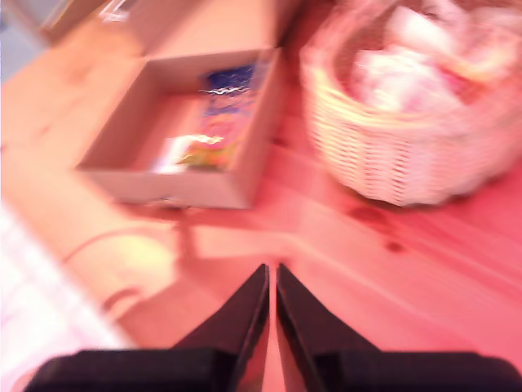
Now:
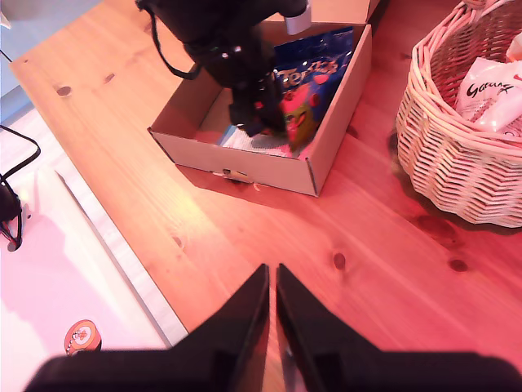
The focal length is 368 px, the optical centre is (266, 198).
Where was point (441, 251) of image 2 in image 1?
[378, 238]
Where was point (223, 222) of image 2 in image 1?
[166, 250]
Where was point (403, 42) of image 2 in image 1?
hidden
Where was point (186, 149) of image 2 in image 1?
[117, 183]
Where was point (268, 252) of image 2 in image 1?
[216, 271]
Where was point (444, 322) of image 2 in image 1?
[390, 304]
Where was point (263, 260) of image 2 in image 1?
[213, 279]
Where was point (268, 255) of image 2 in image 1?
[217, 273]
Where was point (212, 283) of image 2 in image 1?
[160, 314]
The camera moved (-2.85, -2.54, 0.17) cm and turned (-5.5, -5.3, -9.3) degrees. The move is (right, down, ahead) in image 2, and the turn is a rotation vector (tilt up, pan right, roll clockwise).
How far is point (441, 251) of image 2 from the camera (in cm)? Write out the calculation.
Same point in image 1: (378, 238)
Lens distortion: small
Corrected for the turn = (378, 238) rotated by (5.5, 5.3, 9.3) degrees = (410, 224)
Shift in x = 410 − 441 = -31 px
Pixels from centre = 410 − 266 = 144 px
Depth = (focal length × move right − pixels from centre × move ahead) ÷ shift = (368 × (-2.85) − 144 × 0.17) ÷ (-31) = (-1048.8 − 24.48) ÷ (-31) = -1073.28 ÷ (-31) = 34.6 cm
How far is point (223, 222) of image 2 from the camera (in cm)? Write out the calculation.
Same point in image 1: (166, 250)
Lens distortion: small
Corrected for the turn = (166, 250) rotated by (5.5, 5.3, 9.3) degrees = (198, 200)
Shift in x = 198 − 223 = -25 px
Pixels from centre = 198 − 266 = -68 px
Depth = (focal length × move right − pixels from centre × move ahead) ÷ shift = (368 × (-2.85) − (-68) × 0.17) ÷ (-25) = (-1048.8 − (-11.56)) ÷ (-25) = -1037.24 ÷ (-25) = 41.5 cm
